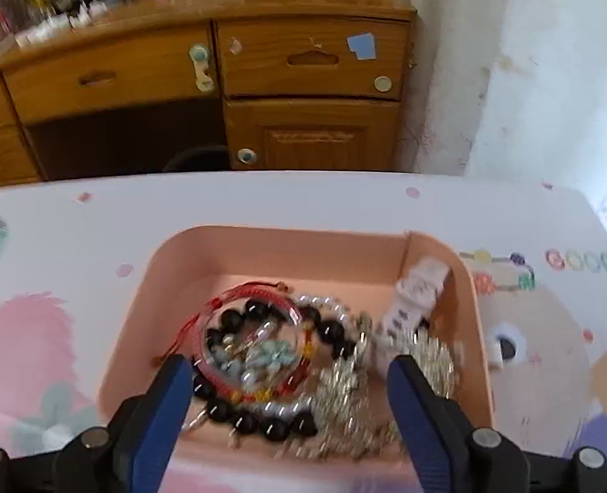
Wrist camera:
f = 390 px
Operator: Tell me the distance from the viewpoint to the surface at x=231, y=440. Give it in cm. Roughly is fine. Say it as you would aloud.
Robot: seventeen centimetres
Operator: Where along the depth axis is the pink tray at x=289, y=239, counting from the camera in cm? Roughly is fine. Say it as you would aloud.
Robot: twenty-two centimetres
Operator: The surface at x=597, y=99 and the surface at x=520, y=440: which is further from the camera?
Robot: the surface at x=597, y=99
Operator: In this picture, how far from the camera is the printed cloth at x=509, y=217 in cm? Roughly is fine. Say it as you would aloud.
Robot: thirty centimetres
